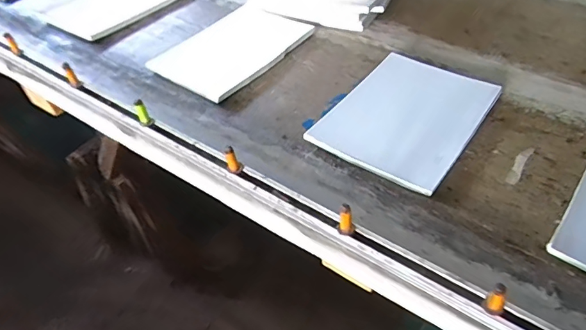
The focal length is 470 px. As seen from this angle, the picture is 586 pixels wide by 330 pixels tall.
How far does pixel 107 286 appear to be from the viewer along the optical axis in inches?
64.50

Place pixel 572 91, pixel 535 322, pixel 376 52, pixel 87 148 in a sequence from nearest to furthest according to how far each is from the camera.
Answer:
pixel 535 322 < pixel 572 91 < pixel 376 52 < pixel 87 148

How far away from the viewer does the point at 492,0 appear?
3.382 feet

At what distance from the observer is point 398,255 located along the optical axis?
544 mm

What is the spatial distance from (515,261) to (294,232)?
0.284 metres

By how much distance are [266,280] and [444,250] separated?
0.932m

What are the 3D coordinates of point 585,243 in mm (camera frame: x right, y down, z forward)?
(358, 96, 537)

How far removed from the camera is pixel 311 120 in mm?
784

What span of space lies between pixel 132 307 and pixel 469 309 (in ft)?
4.344

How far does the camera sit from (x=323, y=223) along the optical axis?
0.588 m

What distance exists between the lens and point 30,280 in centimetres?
169.1

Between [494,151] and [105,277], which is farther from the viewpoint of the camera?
[105,277]

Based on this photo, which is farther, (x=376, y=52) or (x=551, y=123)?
(x=376, y=52)

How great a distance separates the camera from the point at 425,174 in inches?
25.56

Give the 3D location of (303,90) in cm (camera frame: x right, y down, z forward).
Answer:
(2.3, -13.2, 84.2)

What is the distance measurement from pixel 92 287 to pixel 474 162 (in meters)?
1.406

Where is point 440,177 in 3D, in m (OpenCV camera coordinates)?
(0.210, 0.018, 0.646)

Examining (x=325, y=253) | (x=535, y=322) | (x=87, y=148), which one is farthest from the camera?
(x=87, y=148)

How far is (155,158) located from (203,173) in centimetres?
10.4

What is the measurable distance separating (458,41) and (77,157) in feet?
3.519

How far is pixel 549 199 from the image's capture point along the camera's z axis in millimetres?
614

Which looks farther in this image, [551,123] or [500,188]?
[551,123]

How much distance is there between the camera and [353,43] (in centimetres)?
93.3
